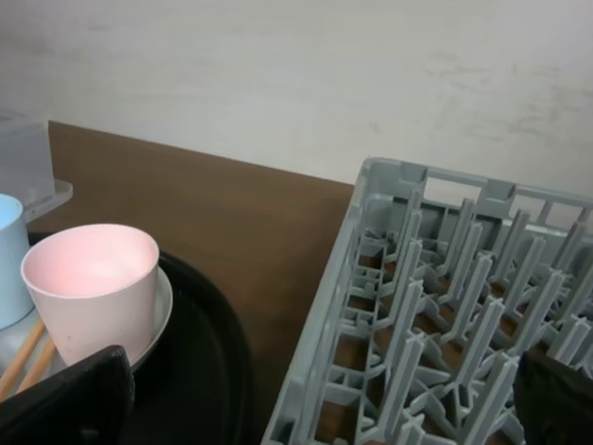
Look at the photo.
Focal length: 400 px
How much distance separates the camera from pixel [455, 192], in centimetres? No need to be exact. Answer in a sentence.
It's 53 centimeters away.

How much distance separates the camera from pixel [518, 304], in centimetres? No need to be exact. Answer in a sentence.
It's 37 centimeters away.

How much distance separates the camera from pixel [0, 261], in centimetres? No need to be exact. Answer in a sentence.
It's 28 centimeters away.

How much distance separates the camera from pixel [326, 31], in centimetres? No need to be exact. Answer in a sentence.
It's 55 centimeters away.

